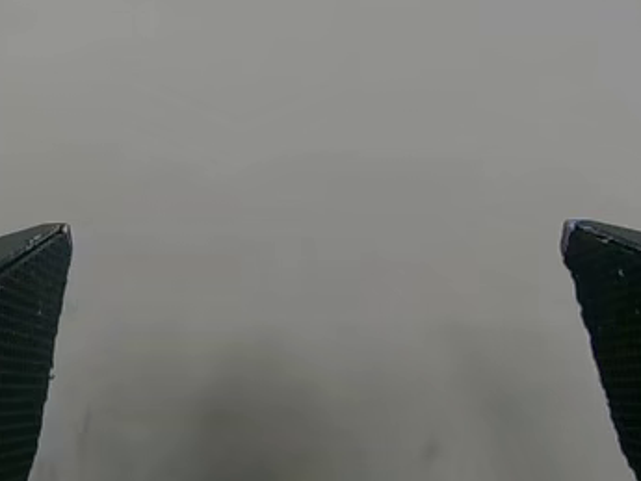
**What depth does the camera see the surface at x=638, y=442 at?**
9.3 cm

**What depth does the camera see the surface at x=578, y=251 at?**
10.4 cm

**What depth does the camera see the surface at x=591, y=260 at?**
10.1 cm

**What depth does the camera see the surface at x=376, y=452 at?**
15.0 cm

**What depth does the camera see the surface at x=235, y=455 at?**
14.7 cm

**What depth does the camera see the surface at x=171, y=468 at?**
14.4 cm

